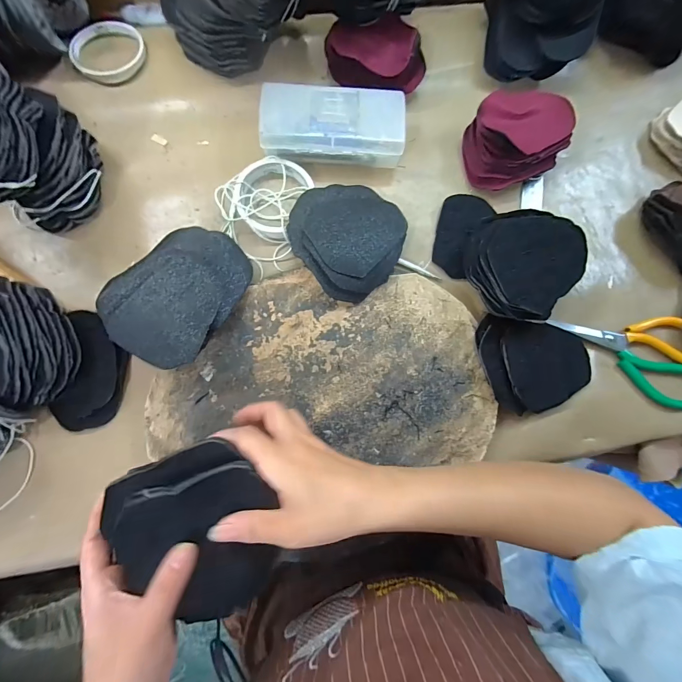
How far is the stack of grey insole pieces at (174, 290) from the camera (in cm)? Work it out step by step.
Edges: (225, 234), (130, 354)
Real size ≈ 15.5 cm
Apparent size = √((225 − 130)² + (354 − 234)²) = 153 px
Focal length ≈ 330 px
Distance = focal length × real size / apparent size = 330 × 15.5 / 153 = 33.4 cm
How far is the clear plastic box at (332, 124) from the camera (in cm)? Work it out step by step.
Edges: (258, 120), (406, 130)
Real size ≈ 17.3 cm
Apparent size = √((406 − 258)² + (130 − 120)²) = 148 px
Distance = focal length × real size / apparent size = 330 × 17.3 / 148 = 38.6 cm
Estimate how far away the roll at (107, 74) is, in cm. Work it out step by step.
Edges: (68, 53), (147, 53)
Real size ≈ 9.7 cm
Apparent size = 147 − 68 = 79 px
Distance = focal length × real size / apparent size = 330 × 9.7 / 79 = 40.5 cm
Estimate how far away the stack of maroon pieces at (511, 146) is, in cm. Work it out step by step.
Edges: (462, 140), (570, 140)
Real size ≈ 13.0 cm
Apparent size = 570 − 462 = 108 px
Distance = focal length × real size / apparent size = 330 × 13.0 / 108 = 39.7 cm
